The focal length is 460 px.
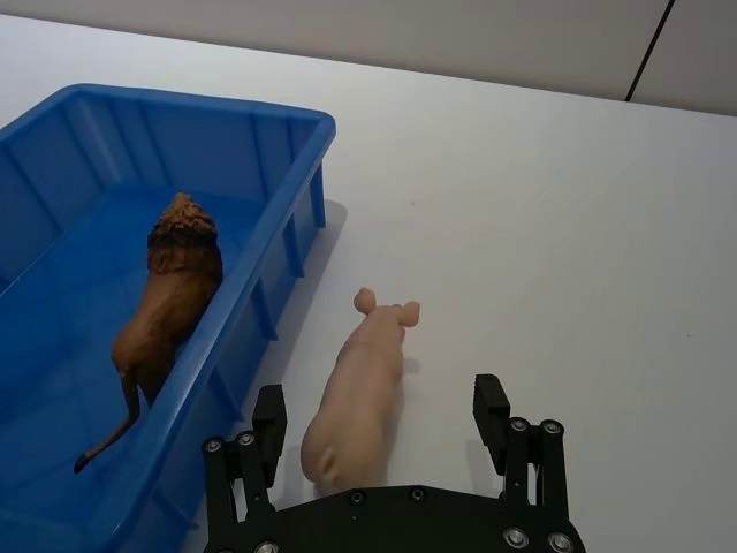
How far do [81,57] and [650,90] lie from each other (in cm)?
56.7

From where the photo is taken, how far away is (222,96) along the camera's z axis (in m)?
0.42

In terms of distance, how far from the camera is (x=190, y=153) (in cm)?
29.6

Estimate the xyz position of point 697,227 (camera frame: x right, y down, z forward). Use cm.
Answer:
(22.8, -3.4, 31.0)

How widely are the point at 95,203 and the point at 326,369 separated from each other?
205mm

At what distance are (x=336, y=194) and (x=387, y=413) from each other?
193 millimetres

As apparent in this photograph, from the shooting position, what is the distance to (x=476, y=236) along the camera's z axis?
0.993ft

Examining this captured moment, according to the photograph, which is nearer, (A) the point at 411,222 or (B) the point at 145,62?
(A) the point at 411,222

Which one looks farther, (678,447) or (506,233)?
(506,233)

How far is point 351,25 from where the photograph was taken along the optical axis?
456 mm

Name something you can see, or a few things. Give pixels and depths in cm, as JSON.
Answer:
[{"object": "pink doll", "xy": [363, 369], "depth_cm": 17.8}, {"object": "desk", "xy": [553, 230], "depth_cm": 30.6}, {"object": "box", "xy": [312, 128], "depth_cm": 26.4}, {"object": "brown doll", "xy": [174, 289], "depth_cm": 19.8}]

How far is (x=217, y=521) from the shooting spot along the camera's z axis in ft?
0.40

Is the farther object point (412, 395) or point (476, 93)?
point (476, 93)

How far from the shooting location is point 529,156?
360 mm

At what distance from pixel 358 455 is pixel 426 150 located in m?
0.27

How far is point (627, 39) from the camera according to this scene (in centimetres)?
40.1

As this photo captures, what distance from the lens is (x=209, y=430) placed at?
7.08 inches

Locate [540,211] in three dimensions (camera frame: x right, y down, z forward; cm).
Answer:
(12.3, -4.6, 31.9)
